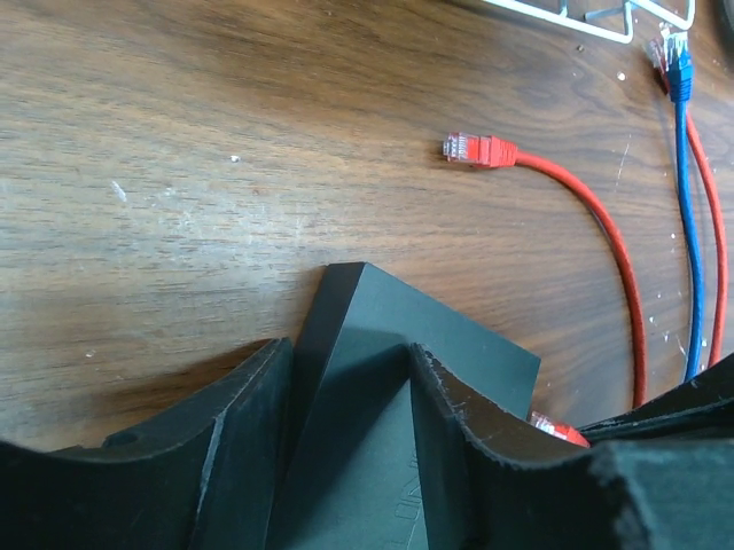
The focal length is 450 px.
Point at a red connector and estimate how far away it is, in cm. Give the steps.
Location: (485, 151)
Edge pixels: (478, 166), (481, 137)
Size in pixels = √((481 − 478)² + (166 − 137)²) = 29 px
Real size ≈ 1.2 cm
Distance from the camera = focal length × real size ÷ size in pixels = 450 × 1.2 ÷ 29 = 18.6 cm
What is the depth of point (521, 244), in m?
0.22
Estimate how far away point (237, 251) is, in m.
0.14
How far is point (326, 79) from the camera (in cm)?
16.3
